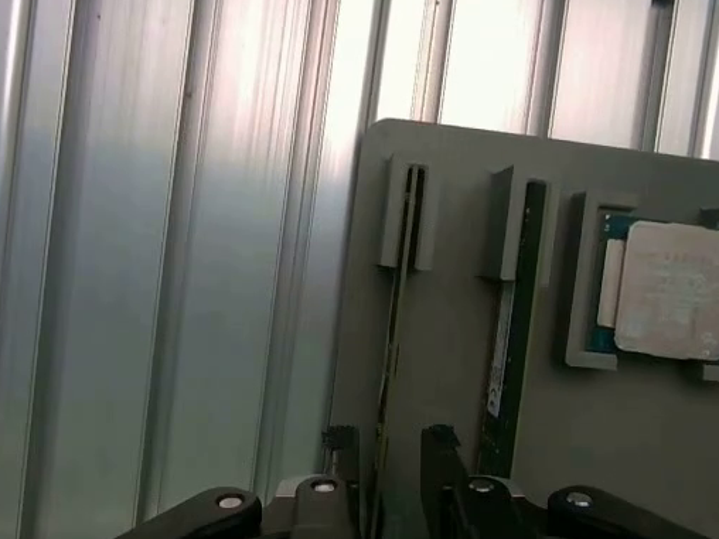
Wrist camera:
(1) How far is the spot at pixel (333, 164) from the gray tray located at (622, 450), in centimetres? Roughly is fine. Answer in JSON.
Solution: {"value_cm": 14}
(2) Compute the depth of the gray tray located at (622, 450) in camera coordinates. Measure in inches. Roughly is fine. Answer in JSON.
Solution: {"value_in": 8}
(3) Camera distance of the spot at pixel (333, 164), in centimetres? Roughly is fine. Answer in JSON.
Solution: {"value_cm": 19}
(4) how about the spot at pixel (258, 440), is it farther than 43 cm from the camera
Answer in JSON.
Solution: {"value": false}
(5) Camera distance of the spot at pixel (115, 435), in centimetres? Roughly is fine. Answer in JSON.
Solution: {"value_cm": 19}
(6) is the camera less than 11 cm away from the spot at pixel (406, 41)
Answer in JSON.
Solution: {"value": false}
